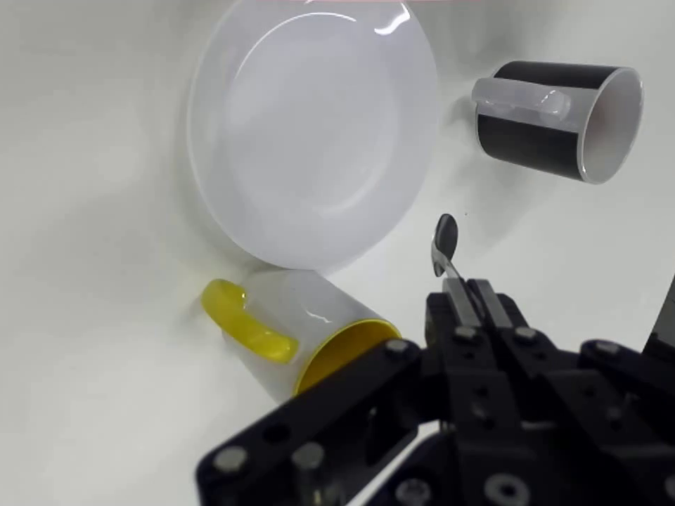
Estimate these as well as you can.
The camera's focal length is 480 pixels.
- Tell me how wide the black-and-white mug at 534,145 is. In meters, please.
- 0.085 meters
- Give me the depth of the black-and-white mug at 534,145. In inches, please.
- 14.9 inches
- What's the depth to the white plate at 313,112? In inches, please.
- 12.2 inches
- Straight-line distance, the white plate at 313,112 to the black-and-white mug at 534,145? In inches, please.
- 7.1 inches
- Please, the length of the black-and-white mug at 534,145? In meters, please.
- 0.132 meters
